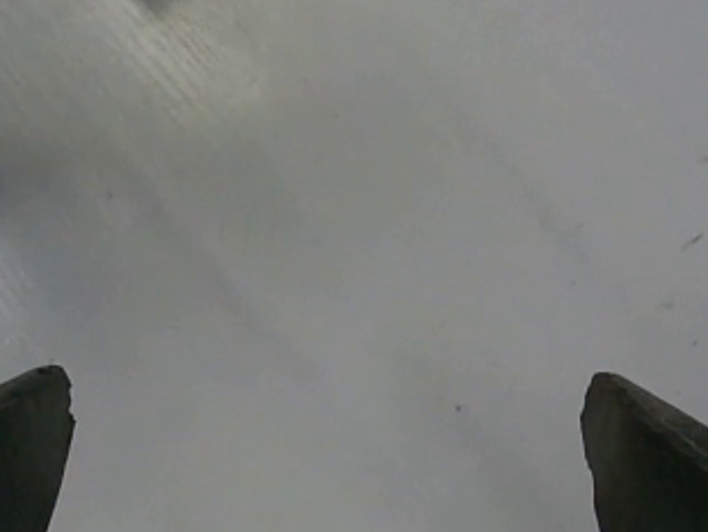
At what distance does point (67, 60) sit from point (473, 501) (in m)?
0.240

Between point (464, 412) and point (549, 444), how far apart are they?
0.038 m

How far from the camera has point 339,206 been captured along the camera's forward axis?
364mm

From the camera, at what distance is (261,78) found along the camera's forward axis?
0.363m

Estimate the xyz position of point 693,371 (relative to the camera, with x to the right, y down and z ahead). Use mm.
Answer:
(143, 44, 377)

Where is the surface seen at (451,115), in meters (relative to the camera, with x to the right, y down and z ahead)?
(0.040, -0.062, 0.371)

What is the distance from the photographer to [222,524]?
355mm

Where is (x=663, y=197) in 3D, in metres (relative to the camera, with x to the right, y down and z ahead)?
(0.131, -0.029, 0.379)

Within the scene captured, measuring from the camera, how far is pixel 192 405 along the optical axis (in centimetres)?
35.5

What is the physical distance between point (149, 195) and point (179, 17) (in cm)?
7.2

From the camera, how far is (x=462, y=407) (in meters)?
0.367

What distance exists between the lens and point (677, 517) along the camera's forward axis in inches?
4.15

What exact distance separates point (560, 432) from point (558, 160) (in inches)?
4.44

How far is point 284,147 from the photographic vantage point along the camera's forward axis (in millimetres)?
363

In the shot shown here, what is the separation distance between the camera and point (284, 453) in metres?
0.358

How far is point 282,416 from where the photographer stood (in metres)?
0.359

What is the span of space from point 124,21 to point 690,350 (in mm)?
269

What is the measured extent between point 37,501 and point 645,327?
0.295m
